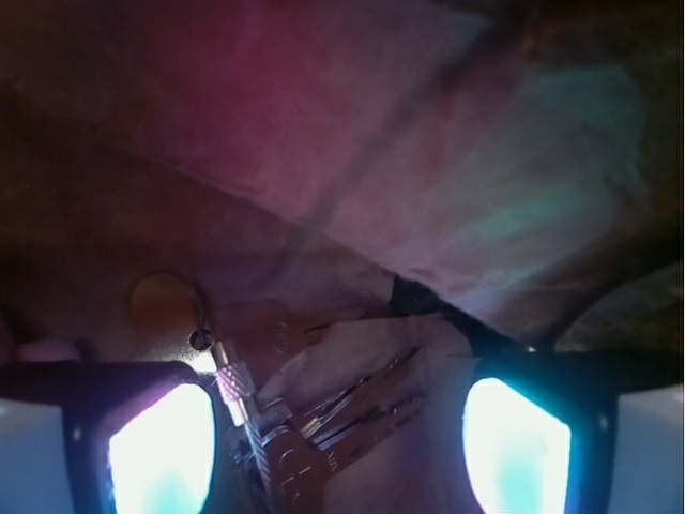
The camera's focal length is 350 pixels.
pixel of the knurled barrel fitting - (228, 379)
3D dist the silver keys at (310, 428) to the surface at (151, 326) - 5.0 cm
